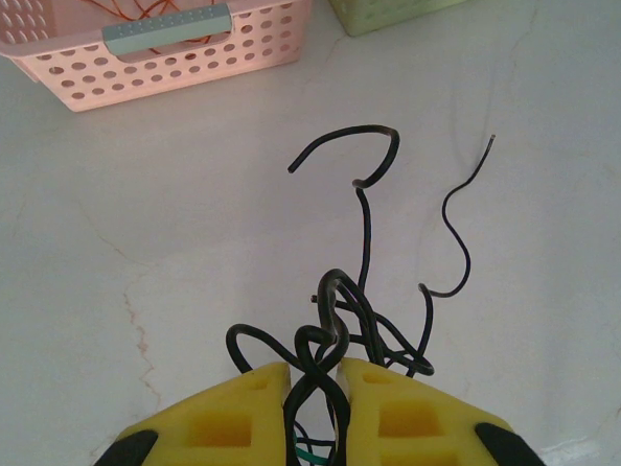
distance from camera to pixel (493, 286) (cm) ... 30.5
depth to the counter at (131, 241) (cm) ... 30.1
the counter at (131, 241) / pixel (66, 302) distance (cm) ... 6.0
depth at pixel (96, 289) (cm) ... 29.0
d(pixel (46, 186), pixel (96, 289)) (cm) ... 9.2
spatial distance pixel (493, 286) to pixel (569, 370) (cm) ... 7.7
